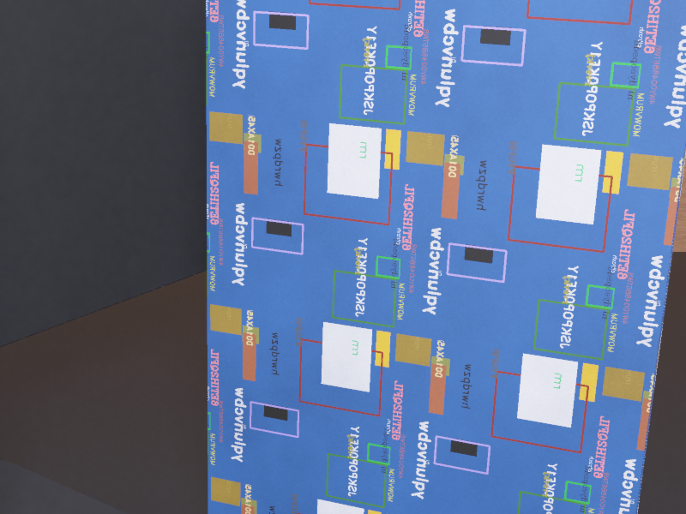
Prompt: What's the distance to point (120, 74) from the camera position?
Response: About 50.3 cm

Prompt: Report the depth value at point (217, 424).
Response: About 47.3 cm

Prompt: Would you say point (622, 349) or point (112, 9) is farther from the camera?
Response: Point (112, 9)

